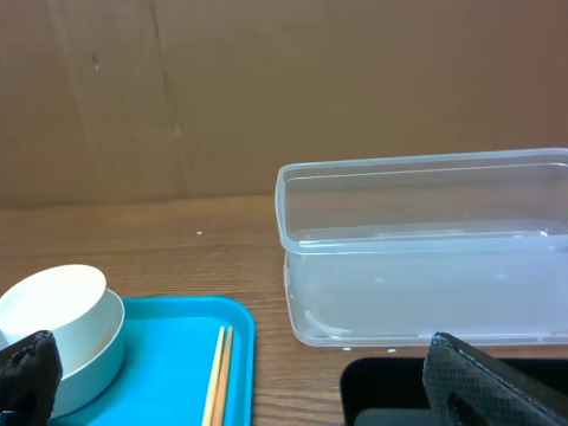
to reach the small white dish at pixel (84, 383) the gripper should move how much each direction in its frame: 11.6 cm left, then 16.3 cm down, then 13.2 cm forward.
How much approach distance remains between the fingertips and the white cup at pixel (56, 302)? 16.0 cm.
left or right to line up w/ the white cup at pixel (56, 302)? Left.
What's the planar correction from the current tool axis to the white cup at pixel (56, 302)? 13.9 cm left, then 11.0 cm down.
